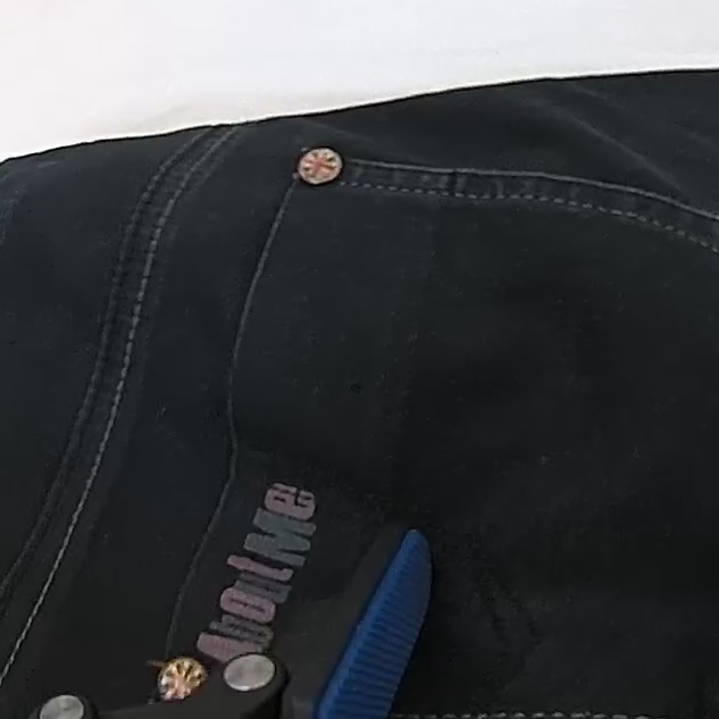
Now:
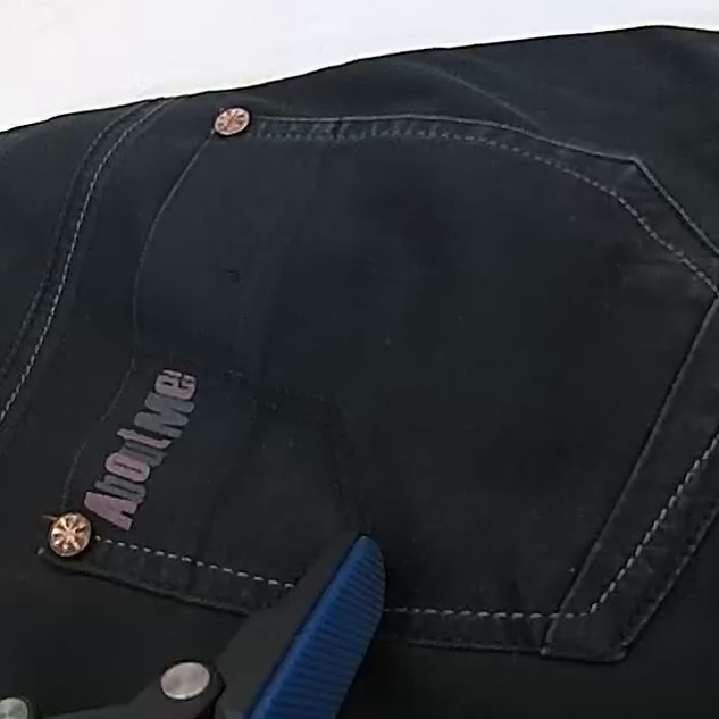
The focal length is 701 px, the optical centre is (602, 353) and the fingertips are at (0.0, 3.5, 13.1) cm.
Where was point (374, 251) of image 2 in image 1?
[516, 355]
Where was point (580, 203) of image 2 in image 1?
out of view
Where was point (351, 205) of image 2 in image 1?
[480, 288]
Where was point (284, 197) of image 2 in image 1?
[397, 274]
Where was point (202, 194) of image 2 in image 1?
[297, 266]
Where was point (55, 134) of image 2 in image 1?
[97, 168]
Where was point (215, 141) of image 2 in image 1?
[300, 191]
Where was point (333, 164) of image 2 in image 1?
[451, 231]
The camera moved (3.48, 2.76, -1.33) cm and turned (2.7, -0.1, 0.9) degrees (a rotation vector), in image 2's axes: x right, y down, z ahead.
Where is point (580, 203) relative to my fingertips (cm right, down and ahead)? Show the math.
In image 1: out of view, so can't triangulate
Estimated depth ≈ 15.6 cm
Right of the camera = (x − centre x) × depth / focal length = (580 − 602) × 15.6 / 701 = -0.5 cm
Down from the camera = (y − centre y) × depth / focal length = (203 − 353) × 15.6 / 701 = -3.3 cm
Offset = (right, down, depth) − fingertips = (-0.5, -3.3, 15.6) − (0.0, 3.5, 13.1) = (-0.5, -6.8, 2.5) cm
Between the fingers? no
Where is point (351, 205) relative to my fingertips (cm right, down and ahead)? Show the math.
In image 1: (480, 288)
Lens distortion: too large to triangulate
Estimated depth ≈ 15.1 cm
Right of the camera ≈ -5.7 cm
Down from the camera ≈ -3.4 cm
Offset = (right, down, depth) − fingertips = (-5.7, -3.4, 15.1) − (0.0, 3.5, 13.1) = (-5.7, -6.9, 2.0) cm
Between the fingers? no
